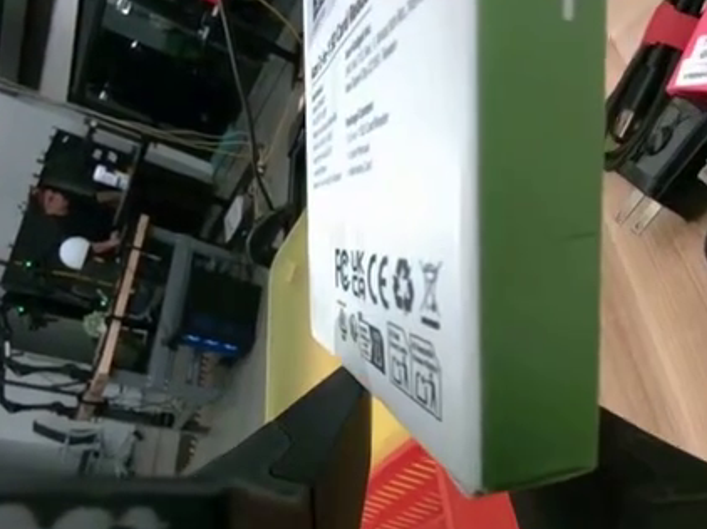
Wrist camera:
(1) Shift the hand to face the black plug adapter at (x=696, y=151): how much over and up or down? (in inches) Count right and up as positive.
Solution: 4.3, 1.3
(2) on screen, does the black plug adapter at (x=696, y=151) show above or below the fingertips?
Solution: above
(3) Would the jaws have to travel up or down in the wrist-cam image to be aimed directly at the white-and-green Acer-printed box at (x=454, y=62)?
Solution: up
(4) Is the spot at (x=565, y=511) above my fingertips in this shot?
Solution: no
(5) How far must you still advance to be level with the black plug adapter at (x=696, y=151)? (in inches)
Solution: 4.6
